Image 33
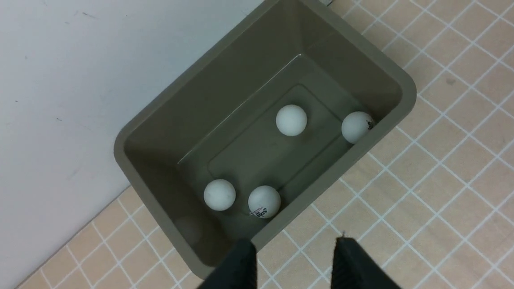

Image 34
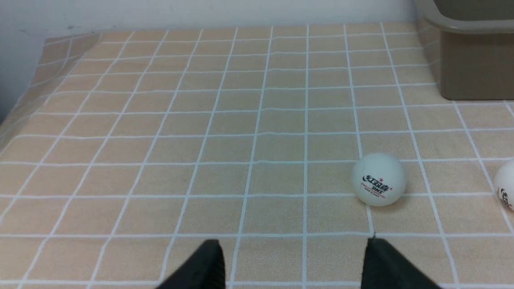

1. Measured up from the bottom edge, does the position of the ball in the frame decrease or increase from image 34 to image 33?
increase
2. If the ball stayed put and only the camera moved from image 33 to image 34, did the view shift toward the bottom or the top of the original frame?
the top
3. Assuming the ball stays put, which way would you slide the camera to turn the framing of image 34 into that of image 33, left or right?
right
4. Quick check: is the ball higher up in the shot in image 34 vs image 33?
no
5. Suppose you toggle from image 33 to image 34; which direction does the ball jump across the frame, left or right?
right
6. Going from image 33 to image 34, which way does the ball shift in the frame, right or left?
right
